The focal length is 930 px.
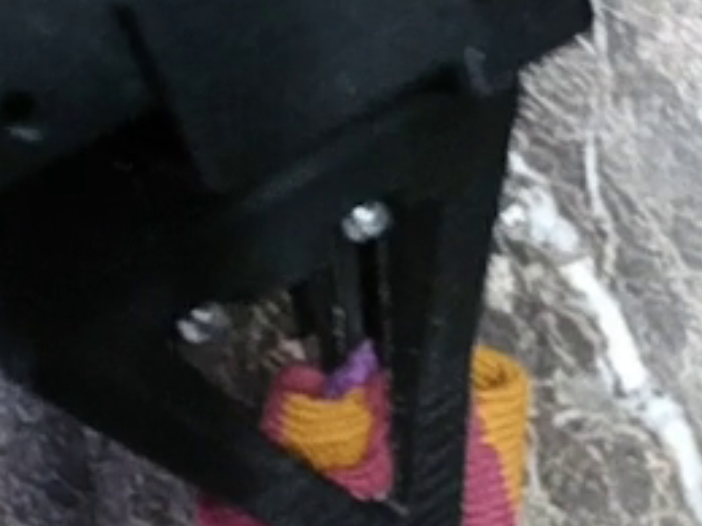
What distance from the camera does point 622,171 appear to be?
0.156 m

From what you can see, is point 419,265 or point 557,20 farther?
point 419,265

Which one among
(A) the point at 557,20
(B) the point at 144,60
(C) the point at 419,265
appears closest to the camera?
(B) the point at 144,60

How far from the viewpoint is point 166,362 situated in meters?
0.095

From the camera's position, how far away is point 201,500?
0.133 metres

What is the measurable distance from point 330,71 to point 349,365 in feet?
0.227

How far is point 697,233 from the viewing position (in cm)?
15.2

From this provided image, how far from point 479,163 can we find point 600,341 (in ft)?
0.190

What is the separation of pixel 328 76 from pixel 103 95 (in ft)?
0.057

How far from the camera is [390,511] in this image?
12.7cm

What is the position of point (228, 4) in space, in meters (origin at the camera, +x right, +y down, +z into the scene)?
(-0.009, -0.018, 0.063)

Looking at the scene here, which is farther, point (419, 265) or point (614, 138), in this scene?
point (614, 138)

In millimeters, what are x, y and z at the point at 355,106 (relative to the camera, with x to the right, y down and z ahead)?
(0, -12, 71)

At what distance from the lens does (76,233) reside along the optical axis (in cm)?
8.3

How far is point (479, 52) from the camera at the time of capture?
0.259ft

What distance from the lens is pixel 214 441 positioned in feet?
0.345

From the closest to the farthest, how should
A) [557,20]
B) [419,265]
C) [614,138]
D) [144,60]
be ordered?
[144,60] → [557,20] → [419,265] → [614,138]

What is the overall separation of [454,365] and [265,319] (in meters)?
0.049

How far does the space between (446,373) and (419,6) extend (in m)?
0.063

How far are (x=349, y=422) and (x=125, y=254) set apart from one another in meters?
0.049

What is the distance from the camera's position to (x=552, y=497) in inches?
5.91

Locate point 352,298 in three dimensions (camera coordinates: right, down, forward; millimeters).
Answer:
(0, 5, 133)

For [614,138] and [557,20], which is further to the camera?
[614,138]
